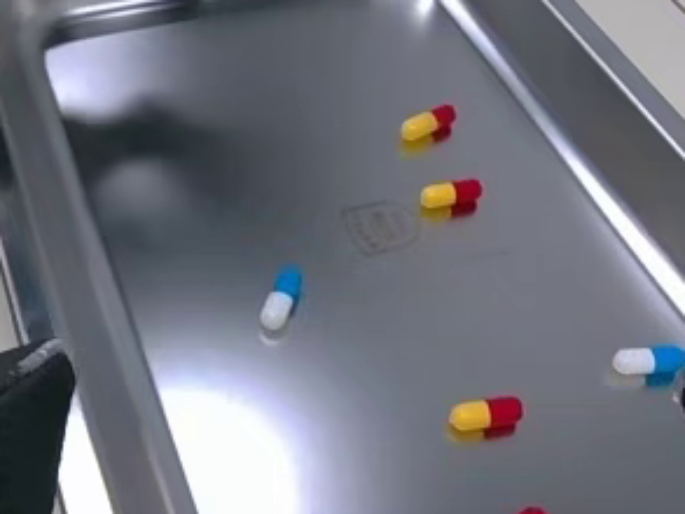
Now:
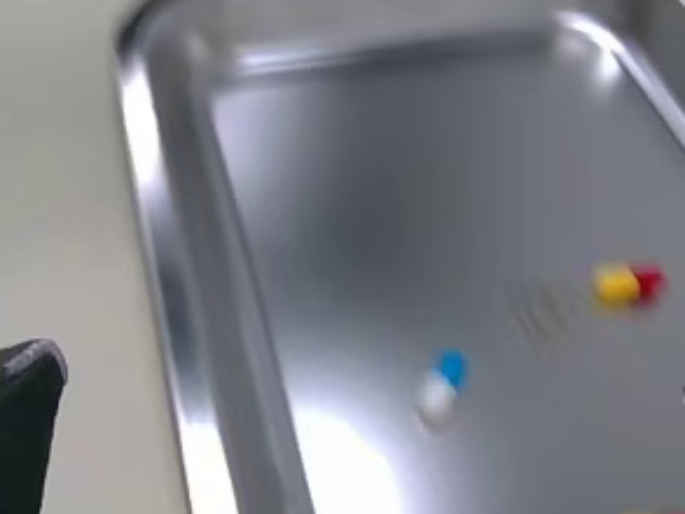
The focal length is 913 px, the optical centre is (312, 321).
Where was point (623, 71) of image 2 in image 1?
[438, 5]
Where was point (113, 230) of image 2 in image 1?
out of view
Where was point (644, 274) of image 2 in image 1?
[462, 185]
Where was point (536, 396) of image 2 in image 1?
[369, 301]
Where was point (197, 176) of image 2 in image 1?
[34, 126]
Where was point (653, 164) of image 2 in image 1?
[468, 87]
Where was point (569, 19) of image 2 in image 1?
out of view
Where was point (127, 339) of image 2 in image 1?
out of view
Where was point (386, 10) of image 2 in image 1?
out of view
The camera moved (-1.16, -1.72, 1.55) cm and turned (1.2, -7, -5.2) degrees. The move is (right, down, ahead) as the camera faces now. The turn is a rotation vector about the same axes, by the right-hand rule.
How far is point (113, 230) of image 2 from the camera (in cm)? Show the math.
Match in image 1: out of view, so can't triangulate
Estimated depth ≈ 27.7 cm
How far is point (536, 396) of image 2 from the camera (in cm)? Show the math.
Match in image 1: (369, 301)
Lens distortion: small
Corrected for the turn = (369, 301) rotated by (-1.2, 7, 5.2) degrees = (483, 330)
Disparity in y = 330 - 396 = -66 px
Pixels from centre = 330 - 321 = 9 px
Depth = (focal length * move down - pixels from centre * move ahead) / disparity = (913 * (-1.72) - 9 * 1.55) / (-66) = (-1570.36 - 13.95) / (-66) = -1584.31 / (-66) = 24.0 cm
